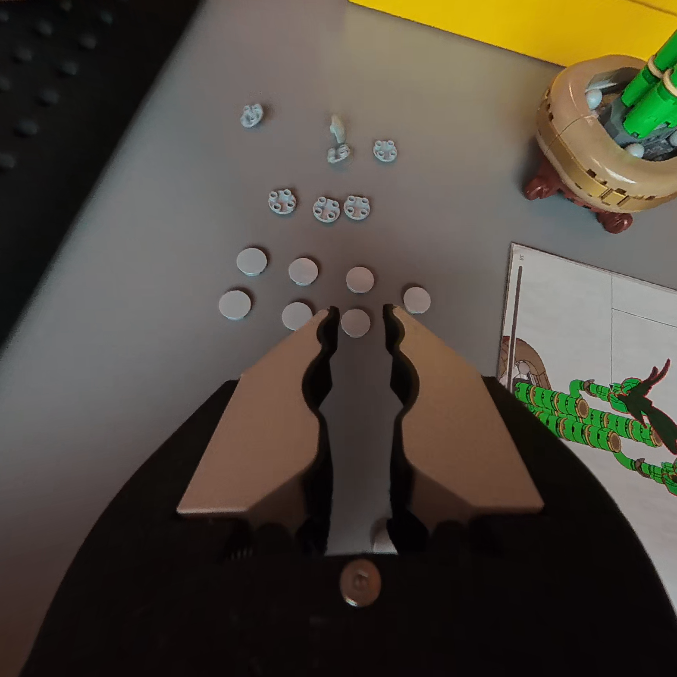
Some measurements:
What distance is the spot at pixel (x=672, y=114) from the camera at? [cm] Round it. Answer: About 17 centimetres
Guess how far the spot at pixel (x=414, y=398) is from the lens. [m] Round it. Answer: About 0.09 metres
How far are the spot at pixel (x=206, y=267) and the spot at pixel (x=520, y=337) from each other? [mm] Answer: About 181 millimetres
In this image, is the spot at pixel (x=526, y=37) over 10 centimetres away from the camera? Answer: Yes
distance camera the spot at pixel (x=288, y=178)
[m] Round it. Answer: About 0.22 metres
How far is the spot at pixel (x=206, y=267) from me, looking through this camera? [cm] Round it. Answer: About 19 centimetres
